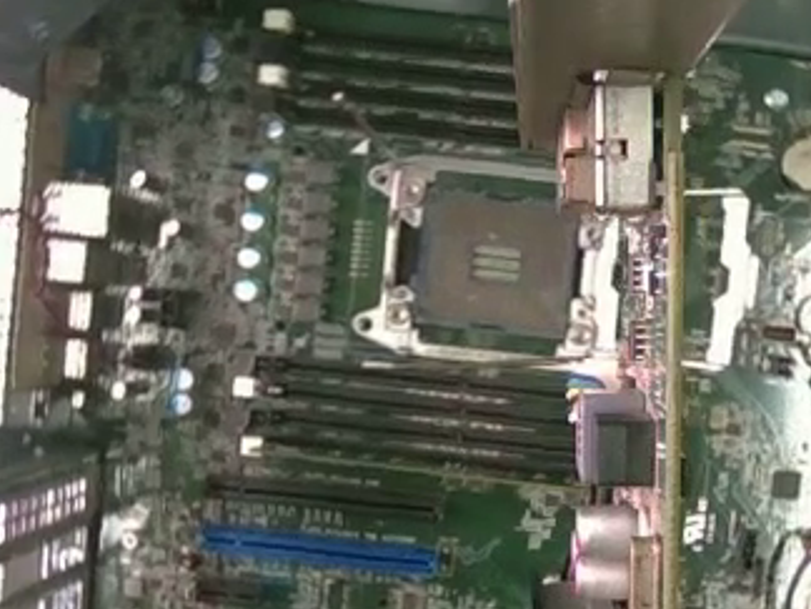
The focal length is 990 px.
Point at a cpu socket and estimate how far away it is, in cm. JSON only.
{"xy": [499, 276], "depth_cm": 37.5}
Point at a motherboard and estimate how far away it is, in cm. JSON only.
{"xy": [349, 342], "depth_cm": 37.7}
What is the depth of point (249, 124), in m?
0.37
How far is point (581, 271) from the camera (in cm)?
37.3
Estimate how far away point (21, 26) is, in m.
0.30
